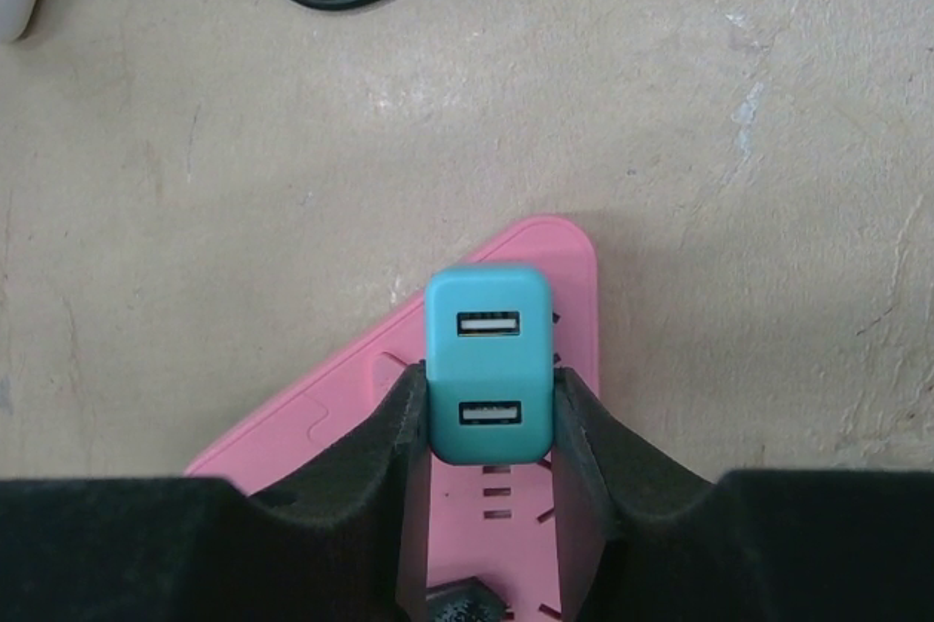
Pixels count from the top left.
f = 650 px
Q1. longest dimension the teal charger plug
Reply in plain English.
A1. 4.0 cm, roughly.

Q2. Report the depth value at the teal charger plug. Reply in plain English.
A2. Somewhere near 12.8 cm.

Q3. narrower than 4 cm, the teal charger plug? Yes or no?
A3. Yes

